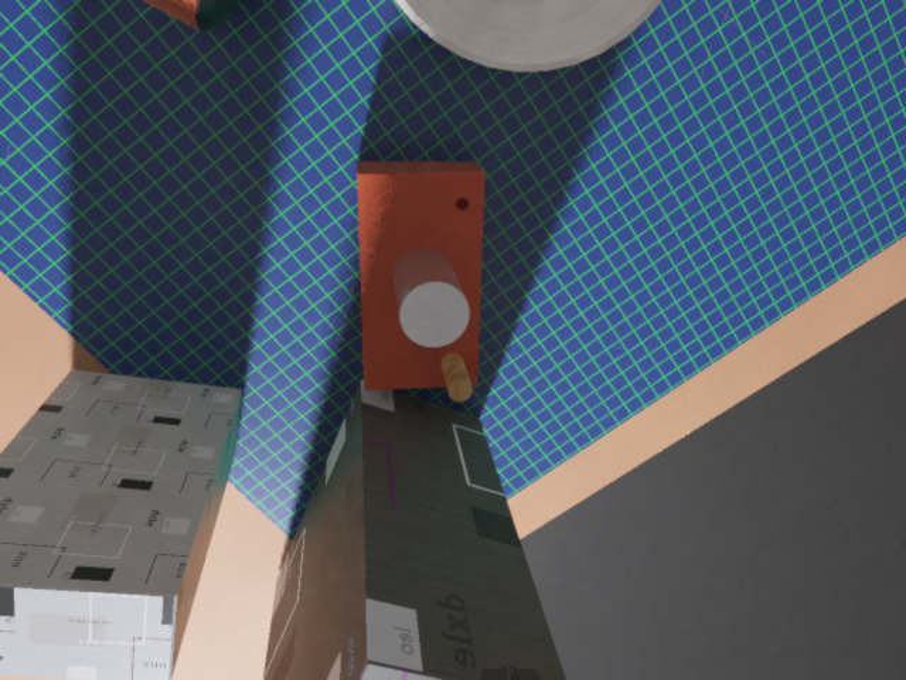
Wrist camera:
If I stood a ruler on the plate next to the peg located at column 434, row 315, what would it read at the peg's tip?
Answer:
0.053 m
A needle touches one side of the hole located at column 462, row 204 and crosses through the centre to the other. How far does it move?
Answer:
0.006 m
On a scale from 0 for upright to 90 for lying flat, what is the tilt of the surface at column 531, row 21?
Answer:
52°
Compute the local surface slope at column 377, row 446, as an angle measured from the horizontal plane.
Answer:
90°
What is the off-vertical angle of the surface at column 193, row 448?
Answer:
0°
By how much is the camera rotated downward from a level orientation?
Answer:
66°
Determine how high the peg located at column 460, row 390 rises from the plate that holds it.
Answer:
0.031 m
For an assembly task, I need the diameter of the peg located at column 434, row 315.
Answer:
0.030 m
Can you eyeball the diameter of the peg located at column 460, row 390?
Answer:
0.012 m
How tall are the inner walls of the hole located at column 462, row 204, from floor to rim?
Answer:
0.008 m
